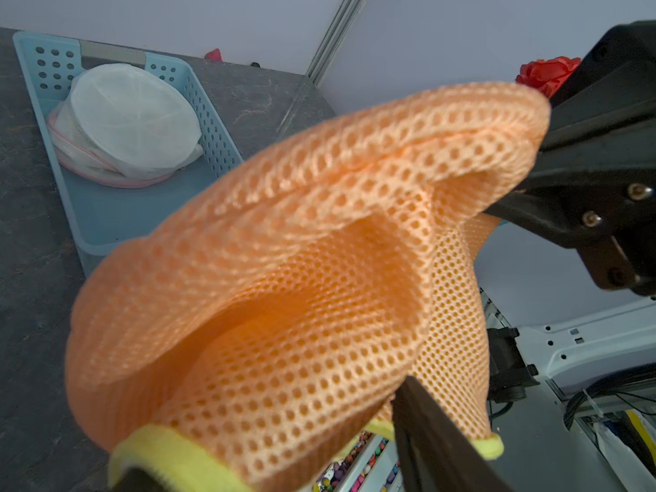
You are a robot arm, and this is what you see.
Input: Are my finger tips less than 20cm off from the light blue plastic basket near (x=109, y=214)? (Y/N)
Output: N
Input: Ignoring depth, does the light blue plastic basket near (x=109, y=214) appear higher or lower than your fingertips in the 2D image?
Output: higher
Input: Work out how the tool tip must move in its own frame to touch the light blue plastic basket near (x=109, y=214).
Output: 24.4cm to the left, then 7.0cm down, then 27.2cm forward
